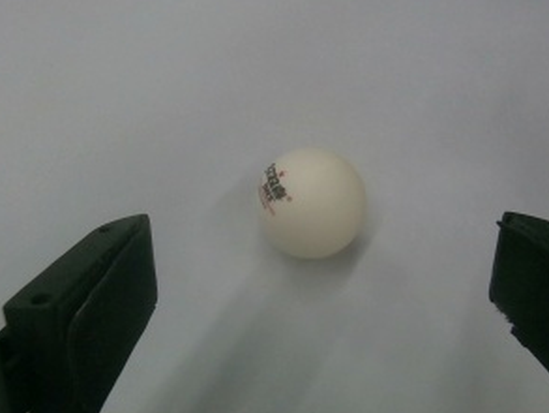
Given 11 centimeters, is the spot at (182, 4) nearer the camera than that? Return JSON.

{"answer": false}

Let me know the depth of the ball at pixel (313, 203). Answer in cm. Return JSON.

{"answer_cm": 13.1}

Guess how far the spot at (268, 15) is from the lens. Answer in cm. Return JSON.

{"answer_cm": 25.7}

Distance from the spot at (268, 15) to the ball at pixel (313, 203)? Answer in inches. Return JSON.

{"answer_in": 6.9}

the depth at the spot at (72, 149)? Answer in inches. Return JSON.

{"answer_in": 7.1}

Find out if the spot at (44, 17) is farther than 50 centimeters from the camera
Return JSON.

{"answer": false}

